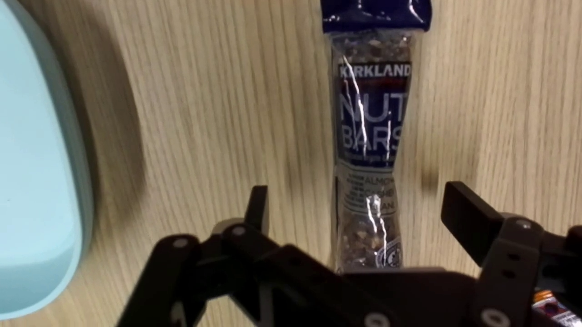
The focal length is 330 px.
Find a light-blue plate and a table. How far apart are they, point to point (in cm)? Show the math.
Light-blue plate: at (37, 150), depth ~ 17.9 cm
Table: at (214, 100), depth ~ 16.7 cm
Offset in the image plane ~ 10.2 cm
Depth offset = 17.9 - 16.7 = 1.2 cm
Total distance = sqrt(offset in the image plane**2 + depth offset**2) = sqrt(10.2**2 + 1.2**2) = 10.3 cm
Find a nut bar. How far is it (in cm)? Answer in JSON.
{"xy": [370, 123], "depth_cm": 14.4}
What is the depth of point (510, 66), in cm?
15.7
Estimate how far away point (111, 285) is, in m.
0.204
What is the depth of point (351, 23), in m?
0.143
